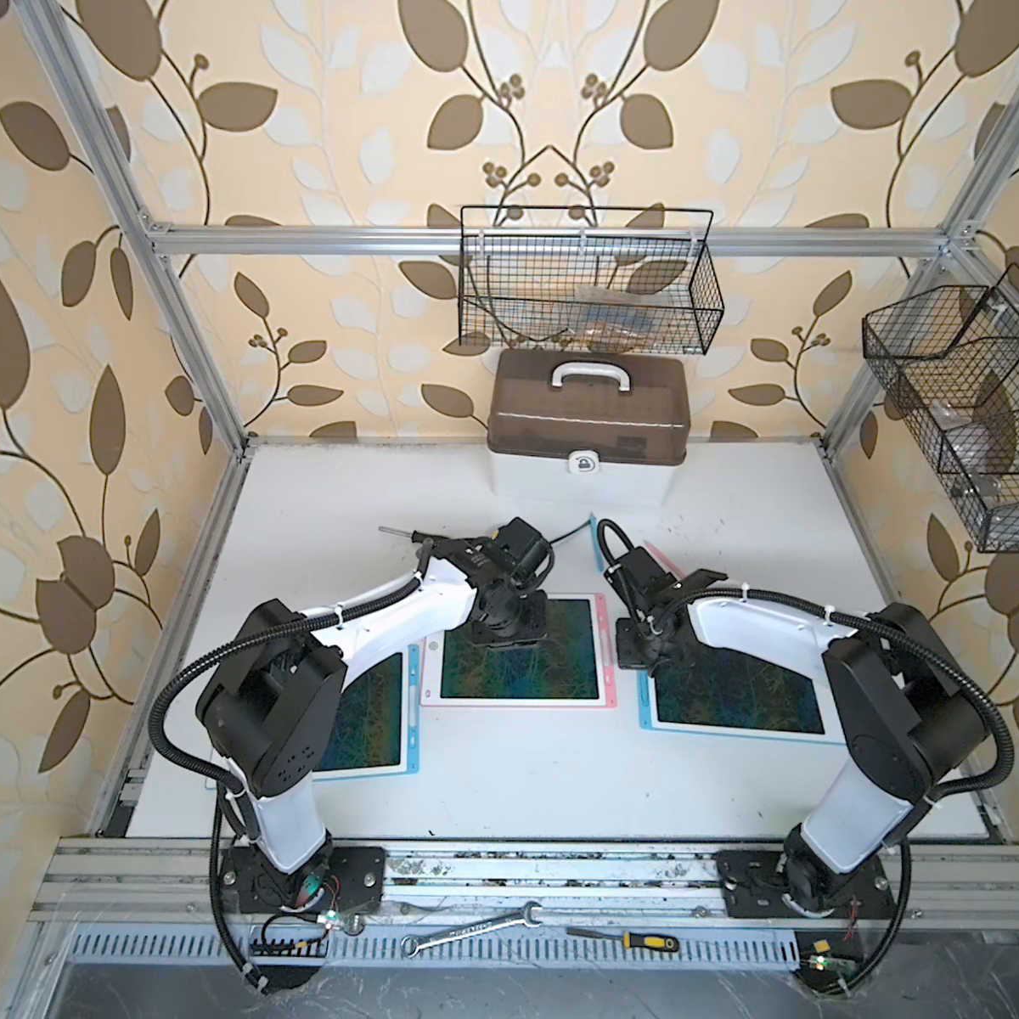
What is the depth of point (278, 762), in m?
0.463
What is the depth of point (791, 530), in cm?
110.2
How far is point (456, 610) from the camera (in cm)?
61.9
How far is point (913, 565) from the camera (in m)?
1.043
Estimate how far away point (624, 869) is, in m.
0.771
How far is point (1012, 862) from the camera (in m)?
0.788
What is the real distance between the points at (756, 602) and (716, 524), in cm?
51.8
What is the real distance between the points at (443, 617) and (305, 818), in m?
0.238
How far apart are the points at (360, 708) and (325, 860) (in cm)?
23.2
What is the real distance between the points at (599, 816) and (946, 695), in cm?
46.5
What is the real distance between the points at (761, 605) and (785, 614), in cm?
3.1
